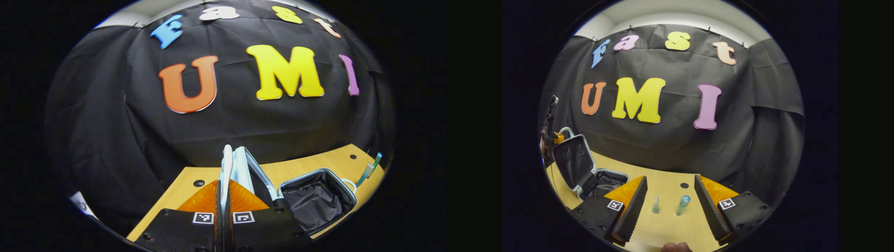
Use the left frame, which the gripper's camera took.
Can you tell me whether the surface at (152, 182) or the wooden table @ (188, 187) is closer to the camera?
the wooden table @ (188, 187)

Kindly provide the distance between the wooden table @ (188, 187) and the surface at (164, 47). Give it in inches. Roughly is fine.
27 in

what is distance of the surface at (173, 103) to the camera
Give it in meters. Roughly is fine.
0.44 m

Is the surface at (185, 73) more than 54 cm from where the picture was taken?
nope

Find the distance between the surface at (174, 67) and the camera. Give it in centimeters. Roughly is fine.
40 cm

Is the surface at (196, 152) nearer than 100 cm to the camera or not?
yep

